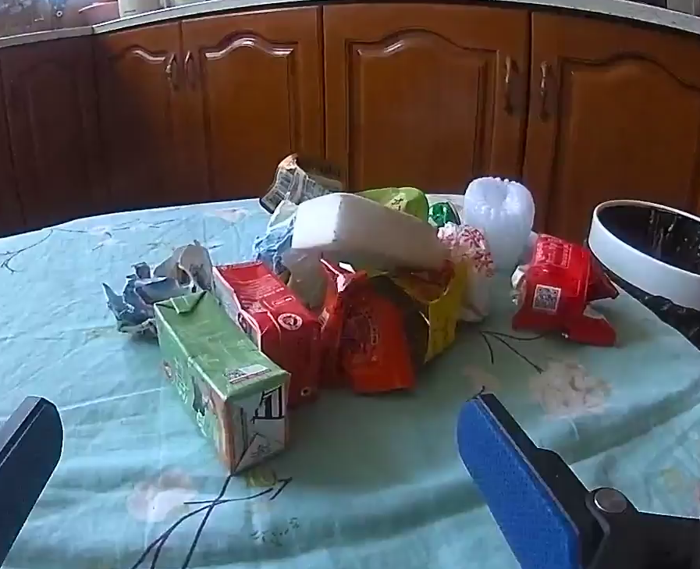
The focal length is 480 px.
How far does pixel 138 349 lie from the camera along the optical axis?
32.1 cm

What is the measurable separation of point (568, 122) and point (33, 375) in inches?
36.06

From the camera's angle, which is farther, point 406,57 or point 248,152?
point 248,152

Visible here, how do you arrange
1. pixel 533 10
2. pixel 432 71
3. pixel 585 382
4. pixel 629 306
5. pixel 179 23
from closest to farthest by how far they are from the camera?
pixel 585 382 < pixel 629 306 < pixel 533 10 < pixel 432 71 < pixel 179 23

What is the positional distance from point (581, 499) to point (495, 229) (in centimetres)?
35.0

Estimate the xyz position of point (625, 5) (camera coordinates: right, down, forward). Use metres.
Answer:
(0.517, -0.471, 0.656)

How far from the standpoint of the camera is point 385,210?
312 mm

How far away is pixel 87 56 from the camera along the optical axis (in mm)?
1323

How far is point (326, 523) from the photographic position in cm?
21.7

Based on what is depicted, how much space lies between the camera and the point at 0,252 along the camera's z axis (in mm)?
436

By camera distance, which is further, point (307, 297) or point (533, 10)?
point (533, 10)

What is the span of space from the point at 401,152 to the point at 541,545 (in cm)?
100.2

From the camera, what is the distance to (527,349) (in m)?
0.348

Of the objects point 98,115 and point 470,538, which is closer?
point 470,538

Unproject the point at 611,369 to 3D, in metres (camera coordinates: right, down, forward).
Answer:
(0.194, 0.062, 0.316)

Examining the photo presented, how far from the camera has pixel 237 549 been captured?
0.651 ft

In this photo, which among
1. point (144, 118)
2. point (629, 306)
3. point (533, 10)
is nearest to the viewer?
point (629, 306)

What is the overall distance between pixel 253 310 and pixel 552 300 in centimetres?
21.5

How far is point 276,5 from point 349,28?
0.211 meters

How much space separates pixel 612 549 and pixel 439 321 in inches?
10.47

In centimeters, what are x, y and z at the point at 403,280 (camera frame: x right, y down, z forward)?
(3.7, -0.2, 32.9)

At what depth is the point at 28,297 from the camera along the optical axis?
36.6 centimetres

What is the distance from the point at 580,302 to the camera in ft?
1.086
